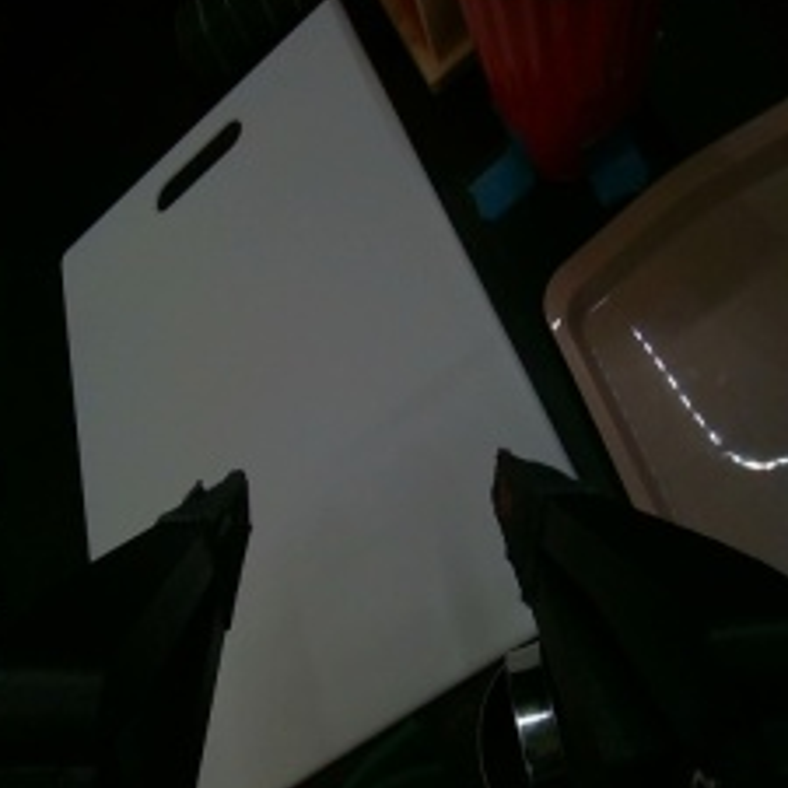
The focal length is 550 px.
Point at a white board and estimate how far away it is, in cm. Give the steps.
Pixel: (302, 344)
Opposite edges: (144, 180), (411, 708)
Size in pixels = √((411 - 144)² + (708 - 180)²) = 592 px
Actual size ≈ 36.4 cm
Depth = focal length · actual size / size in pixels = 550 · 36.4 / 592 = 33.8 cm
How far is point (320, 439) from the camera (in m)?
0.296
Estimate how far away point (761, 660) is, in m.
0.071
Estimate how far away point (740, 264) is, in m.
0.233
